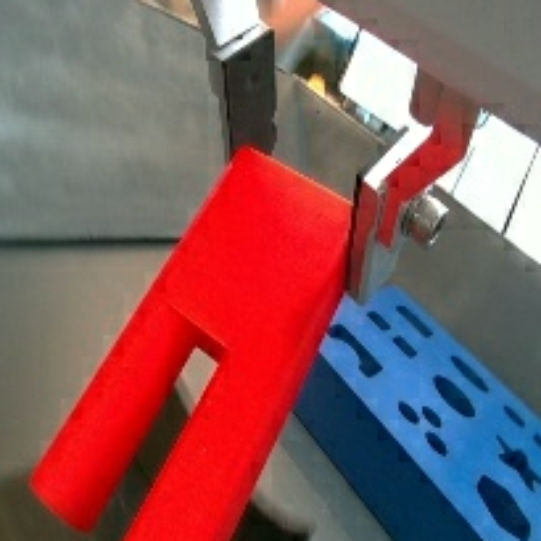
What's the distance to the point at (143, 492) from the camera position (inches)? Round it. ~9 inches.
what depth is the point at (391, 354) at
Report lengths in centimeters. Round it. ~37 centimeters.
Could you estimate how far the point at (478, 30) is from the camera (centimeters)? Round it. ~7 centimeters.
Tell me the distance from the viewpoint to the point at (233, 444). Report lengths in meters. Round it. ~0.10 meters.
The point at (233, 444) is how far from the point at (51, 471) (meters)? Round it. ~0.05 meters.
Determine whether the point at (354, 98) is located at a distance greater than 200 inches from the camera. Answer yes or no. No.
